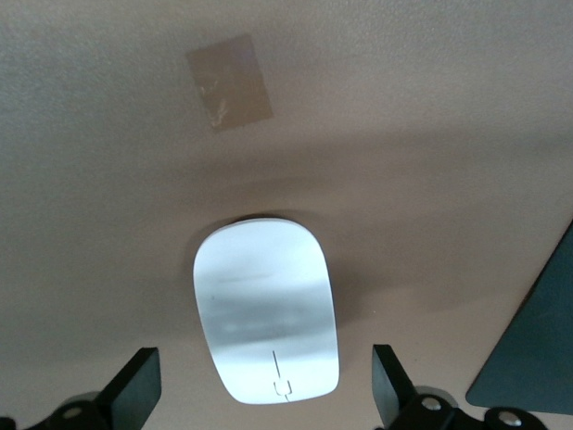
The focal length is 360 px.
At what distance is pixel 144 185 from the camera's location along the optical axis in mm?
149

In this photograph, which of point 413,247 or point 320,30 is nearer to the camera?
point 320,30

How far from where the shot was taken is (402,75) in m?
0.133

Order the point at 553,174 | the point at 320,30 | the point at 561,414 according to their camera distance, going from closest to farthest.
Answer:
the point at 320,30 → the point at 553,174 → the point at 561,414

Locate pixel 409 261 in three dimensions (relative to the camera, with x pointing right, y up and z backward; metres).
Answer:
(0.059, -0.022, -0.171)

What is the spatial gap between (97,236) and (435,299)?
0.542 feet

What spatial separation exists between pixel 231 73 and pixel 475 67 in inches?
3.56

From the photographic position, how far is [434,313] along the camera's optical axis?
0.187 m

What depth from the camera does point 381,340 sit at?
194mm

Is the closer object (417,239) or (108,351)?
(417,239)

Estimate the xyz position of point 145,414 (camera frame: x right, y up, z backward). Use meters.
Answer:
(-0.054, -0.076, -0.135)

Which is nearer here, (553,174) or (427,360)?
(553,174)

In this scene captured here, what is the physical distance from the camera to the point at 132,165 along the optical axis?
0.144 meters

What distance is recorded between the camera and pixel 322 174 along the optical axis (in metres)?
0.150

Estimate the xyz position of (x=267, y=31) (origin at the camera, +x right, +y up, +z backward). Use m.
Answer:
(-0.007, 0.064, -0.125)

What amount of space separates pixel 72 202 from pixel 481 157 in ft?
0.565

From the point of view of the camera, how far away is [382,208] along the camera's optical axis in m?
0.158

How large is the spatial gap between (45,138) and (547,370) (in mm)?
286

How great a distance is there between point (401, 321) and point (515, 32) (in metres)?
0.138

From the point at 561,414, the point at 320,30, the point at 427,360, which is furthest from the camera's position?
the point at 561,414

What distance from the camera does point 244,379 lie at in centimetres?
17.5

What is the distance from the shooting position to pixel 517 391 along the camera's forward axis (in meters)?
0.219

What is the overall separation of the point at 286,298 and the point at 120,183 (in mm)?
84
